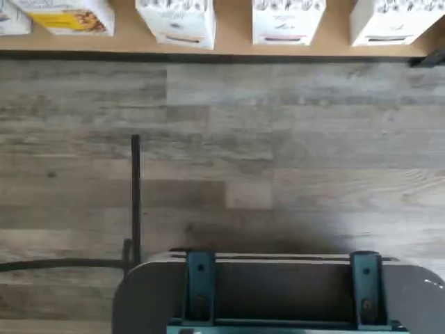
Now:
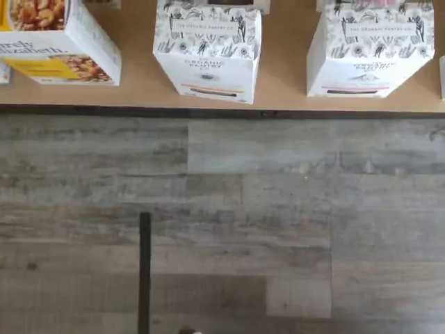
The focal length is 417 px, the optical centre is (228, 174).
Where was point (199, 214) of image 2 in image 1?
[175, 136]
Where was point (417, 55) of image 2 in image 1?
[314, 8]
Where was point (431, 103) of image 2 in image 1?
[342, 48]
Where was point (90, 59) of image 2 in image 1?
[92, 13]
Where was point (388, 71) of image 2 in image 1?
[297, 21]
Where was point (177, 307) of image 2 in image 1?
[159, 204]
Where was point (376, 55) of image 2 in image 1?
[286, 8]
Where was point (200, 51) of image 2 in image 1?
[168, 5]
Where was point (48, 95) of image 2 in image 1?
[60, 43]
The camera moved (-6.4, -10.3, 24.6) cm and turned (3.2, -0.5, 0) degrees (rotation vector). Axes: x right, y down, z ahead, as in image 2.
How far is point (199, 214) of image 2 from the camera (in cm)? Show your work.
In image 1: (175, 136)
Lens distortion: small
With the camera's turn undone = (175, 136) rotated by (-3.2, 0.5, 0) degrees = (179, 159)
Parallax in y = 159 - 214 = -55 px
Pixels from centre = 159 - 174 = -15 px
Depth = (focal length · move down - pixels from centre · move ahead) / parallax = (417 · (-10.3) - (-15) · 24.6) / (-55) = (-4295.1 - (-369)) / (-55) = -3926.1 / (-55) = 71.4 cm
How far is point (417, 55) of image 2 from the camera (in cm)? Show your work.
In image 1: (314, 8)
Lens distortion: small
With the camera's turn undone = (314, 8) rotated by (-3.2, 0.5, 0) degrees = (316, 34)
Parallax in x = 316 - 417 = -101 px
Pixels from centre = 316 - 228 = 88 px
Depth = (focal length · move right - pixels from centre · move ahead) / parallax = (417 · (-6.4) - 88 · 24.6) / (-101) = (-2668.8 - 2164.8) / (-101) = -4833.6 / (-101) = 47.9 cm
